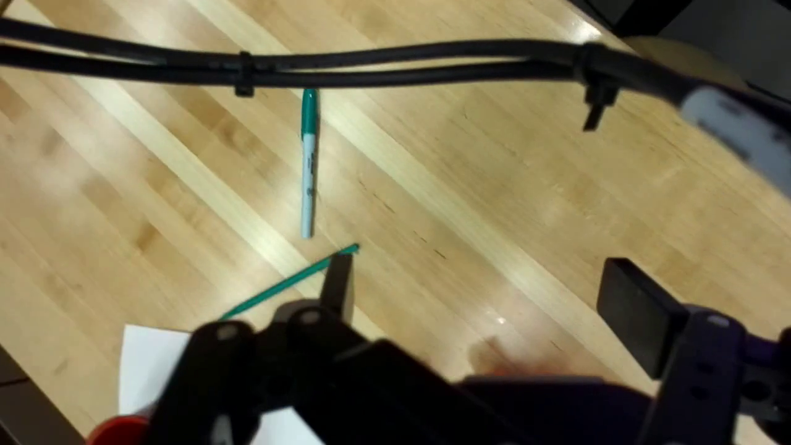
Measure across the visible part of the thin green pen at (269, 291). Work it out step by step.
True size ≈ 15.2 cm
Edge pixels: (219, 319), (358, 245)
Apparent size = sqrt((358 - 219)^2 + (319 - 245)^2) = 157 px
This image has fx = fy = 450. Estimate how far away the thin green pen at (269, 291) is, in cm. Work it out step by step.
Depth = focal length * true size / apparent size = 450 * 15.2 / 157 = 43.6 cm
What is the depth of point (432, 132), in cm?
39.2
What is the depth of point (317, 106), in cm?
40.8
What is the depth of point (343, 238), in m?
0.406
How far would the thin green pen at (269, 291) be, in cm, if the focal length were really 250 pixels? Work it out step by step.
Depth = focal length * true size / apparent size = 250 * 15.2 / 157 = 24.2 cm
